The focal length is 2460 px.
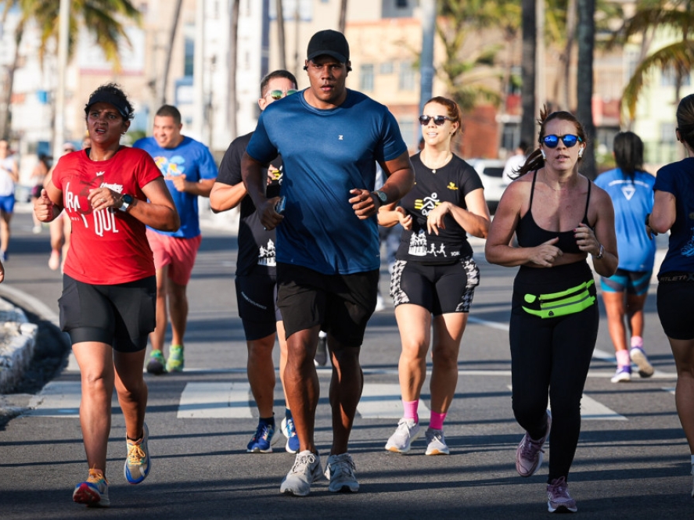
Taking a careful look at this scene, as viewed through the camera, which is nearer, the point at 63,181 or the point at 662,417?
the point at 63,181

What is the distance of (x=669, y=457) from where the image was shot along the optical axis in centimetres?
1438

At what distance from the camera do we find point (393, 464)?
1372cm

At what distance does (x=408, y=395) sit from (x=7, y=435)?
246 centimetres

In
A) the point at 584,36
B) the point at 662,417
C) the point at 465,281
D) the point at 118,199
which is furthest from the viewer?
the point at 584,36

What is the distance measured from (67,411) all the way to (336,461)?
4767mm

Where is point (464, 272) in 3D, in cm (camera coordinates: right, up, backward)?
(70, -7, -1462)

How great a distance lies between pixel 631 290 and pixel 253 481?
862cm

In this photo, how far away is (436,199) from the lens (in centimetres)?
1472

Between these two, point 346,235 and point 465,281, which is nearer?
point 346,235

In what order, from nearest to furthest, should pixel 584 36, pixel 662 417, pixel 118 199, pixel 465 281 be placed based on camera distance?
pixel 118 199 < pixel 465 281 < pixel 662 417 < pixel 584 36

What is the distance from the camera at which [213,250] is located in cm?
5306

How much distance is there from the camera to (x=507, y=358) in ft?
75.2

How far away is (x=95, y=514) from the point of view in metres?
11.0

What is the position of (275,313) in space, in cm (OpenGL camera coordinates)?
(-42, -32, -1457)

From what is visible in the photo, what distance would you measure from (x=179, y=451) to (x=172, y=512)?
3.03 meters

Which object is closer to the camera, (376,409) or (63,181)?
(63,181)

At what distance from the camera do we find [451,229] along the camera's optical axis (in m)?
14.6

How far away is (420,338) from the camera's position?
14.5m

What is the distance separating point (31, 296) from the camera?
32.2m

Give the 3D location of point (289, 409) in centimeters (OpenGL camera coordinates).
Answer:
(-34, -87, -1425)

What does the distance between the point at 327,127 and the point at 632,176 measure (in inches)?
350

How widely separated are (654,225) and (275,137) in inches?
76.8
